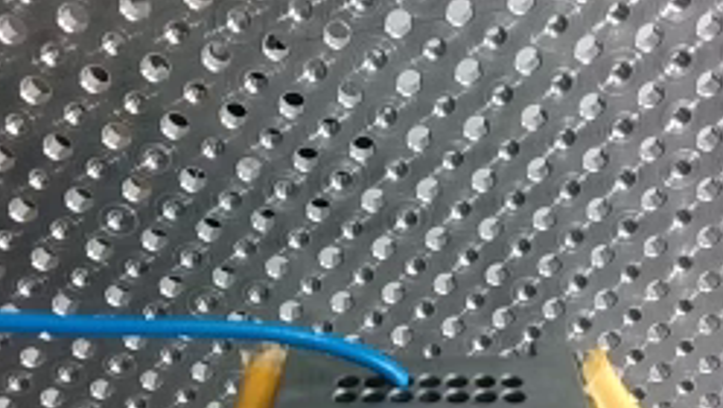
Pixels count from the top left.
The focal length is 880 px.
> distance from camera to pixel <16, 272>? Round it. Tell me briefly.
Pixel <16, 272> has a depth from the camera of 33cm.
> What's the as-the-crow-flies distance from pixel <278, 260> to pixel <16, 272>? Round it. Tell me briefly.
The actual distance between pixel <278, 260> and pixel <16, 272> is close to 9cm.
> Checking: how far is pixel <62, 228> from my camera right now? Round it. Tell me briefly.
In camera coordinates, pixel <62, 228> has a depth of 32cm.
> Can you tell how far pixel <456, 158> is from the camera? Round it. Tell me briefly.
Relative to the camera, pixel <456, 158> sits at a depth of 31cm.
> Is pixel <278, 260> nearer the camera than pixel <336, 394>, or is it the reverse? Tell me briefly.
Looking at pixel <278, 260> and pixel <336, 394>, the camera sits closer to pixel <336, 394>.
